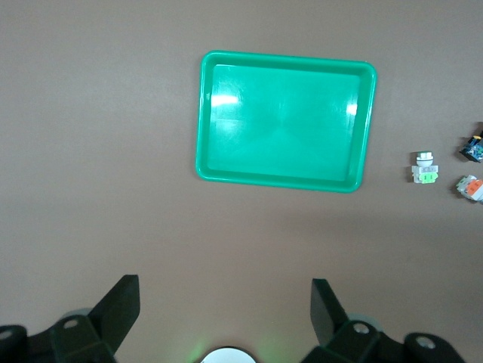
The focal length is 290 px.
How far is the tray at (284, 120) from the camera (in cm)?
57.1
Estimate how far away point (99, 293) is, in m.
0.69
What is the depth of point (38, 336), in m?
0.11
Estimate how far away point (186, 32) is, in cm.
57.4
